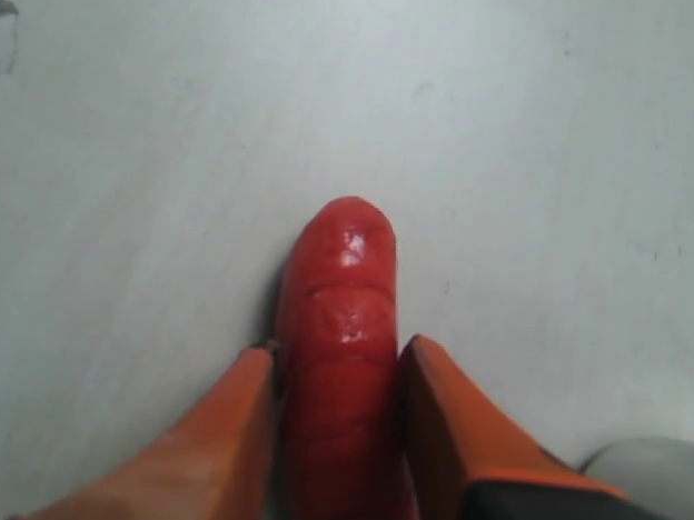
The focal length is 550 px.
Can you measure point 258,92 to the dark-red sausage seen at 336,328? About 0.065 m
